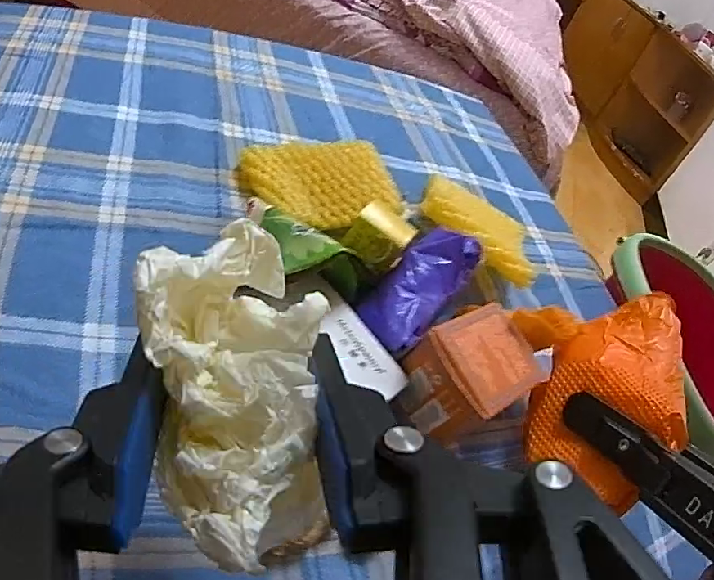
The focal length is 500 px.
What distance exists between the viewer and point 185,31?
0.340m

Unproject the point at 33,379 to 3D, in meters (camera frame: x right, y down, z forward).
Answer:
(-0.114, 0.037, 0.154)

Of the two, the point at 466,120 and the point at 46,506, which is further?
the point at 466,120

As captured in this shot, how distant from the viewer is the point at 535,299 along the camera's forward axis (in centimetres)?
32.5

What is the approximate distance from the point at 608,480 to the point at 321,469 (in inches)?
6.06

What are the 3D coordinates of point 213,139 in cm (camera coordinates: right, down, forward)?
(-8.2, -8.8, 27.6)

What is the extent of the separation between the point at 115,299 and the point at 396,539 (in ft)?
0.526

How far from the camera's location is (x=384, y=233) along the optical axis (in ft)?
0.755

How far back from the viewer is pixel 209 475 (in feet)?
0.294

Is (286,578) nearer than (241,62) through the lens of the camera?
Yes

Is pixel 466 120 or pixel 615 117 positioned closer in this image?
pixel 466 120

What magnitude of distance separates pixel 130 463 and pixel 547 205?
1.373 feet

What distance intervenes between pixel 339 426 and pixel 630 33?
10.258 ft

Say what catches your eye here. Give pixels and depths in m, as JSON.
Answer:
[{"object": "crumpled cream paper wad", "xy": [231, 373], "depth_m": 0.097}]

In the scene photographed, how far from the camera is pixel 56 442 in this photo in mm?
70

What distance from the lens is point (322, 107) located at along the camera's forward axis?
35.3 centimetres

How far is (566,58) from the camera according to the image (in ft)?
8.816

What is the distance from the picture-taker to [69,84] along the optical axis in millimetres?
250
